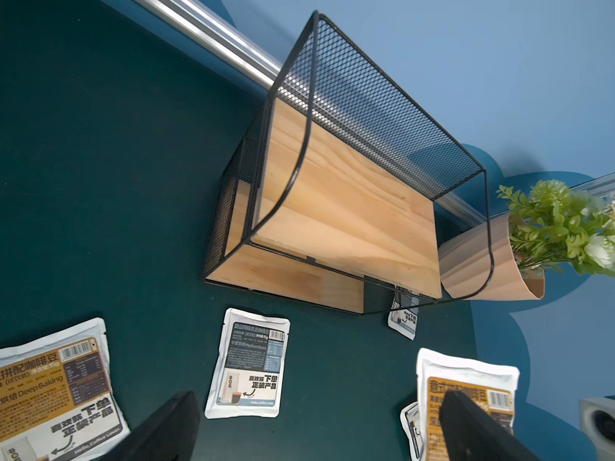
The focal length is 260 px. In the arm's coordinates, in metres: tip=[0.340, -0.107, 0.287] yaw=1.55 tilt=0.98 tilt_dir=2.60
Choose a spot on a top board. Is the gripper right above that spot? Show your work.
Top board: at (351, 218)
Where the gripper would land: (181, 359)
Offset right in the picture ≈ 0.119 m
Offset up in the picture ≈ 0.138 m
Picture right, in the arm's axes = (cos(yaw), sin(yaw)) = (cos(1.55), sin(1.55)) = (0.021, 1.000)
Picture up, in the arm's axes = (-sin(yaw), cos(yaw)) = (-1.000, 0.021)
Move = offset right × picture right + offset up × picture up = 0.119 × (0.021, 1.000) + 0.138 × (-1.000, 0.021) = (-0.136, 0.122) m
Target = tip + move = (0.340, -0.107) + (-0.136, 0.122) = (0.204, 0.015) m
Length of the move = √((-0.136)² + 0.122²) = 0.183 m
Lined up (within 0.02 m)? 0.183 ≥ 0.02, so no
